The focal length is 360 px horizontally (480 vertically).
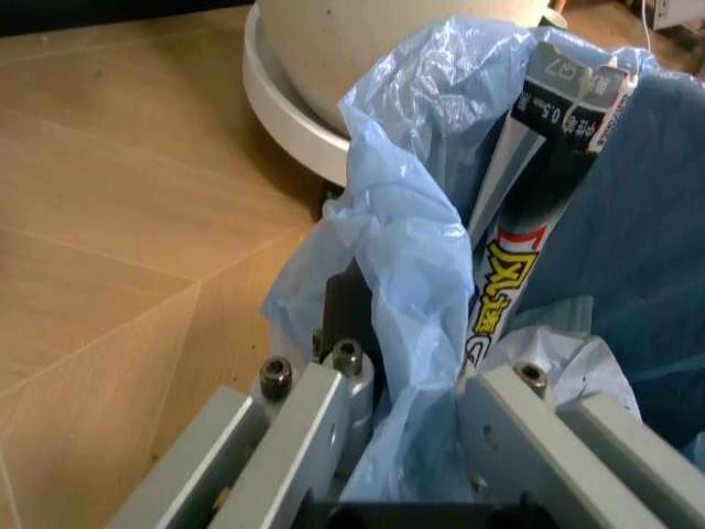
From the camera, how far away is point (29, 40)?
1.784 feet

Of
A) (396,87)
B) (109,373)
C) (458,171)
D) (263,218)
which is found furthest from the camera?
(263,218)

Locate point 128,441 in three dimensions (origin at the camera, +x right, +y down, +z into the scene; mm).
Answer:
(-208, 124, 335)

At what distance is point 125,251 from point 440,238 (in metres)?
0.44

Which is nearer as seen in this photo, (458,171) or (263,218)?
(458,171)

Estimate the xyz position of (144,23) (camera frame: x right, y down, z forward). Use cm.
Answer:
(-36.6, -32.7, 63.8)

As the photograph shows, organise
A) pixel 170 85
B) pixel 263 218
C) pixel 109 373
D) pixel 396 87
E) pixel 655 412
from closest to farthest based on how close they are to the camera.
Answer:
1. pixel 396 87
2. pixel 655 412
3. pixel 109 373
4. pixel 263 218
5. pixel 170 85

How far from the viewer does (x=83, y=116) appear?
19.83 inches

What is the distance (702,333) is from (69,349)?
49.5 centimetres

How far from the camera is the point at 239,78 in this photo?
63.7 cm

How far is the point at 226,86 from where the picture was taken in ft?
2.02

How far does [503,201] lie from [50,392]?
0.41 metres

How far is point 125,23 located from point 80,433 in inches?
21.41

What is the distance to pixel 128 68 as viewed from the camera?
0.57 metres

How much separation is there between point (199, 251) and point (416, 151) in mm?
395

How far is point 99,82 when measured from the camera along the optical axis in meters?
0.54

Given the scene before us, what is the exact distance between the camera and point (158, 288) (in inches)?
16.32

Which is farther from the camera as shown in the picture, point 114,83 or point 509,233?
point 114,83

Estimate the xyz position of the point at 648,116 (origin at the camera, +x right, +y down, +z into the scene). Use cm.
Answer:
(13.8, -5.2, 16.3)

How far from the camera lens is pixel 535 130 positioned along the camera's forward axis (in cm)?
14.0

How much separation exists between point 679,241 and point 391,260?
0.577ft

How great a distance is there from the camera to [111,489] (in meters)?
0.32

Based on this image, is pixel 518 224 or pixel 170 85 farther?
pixel 170 85
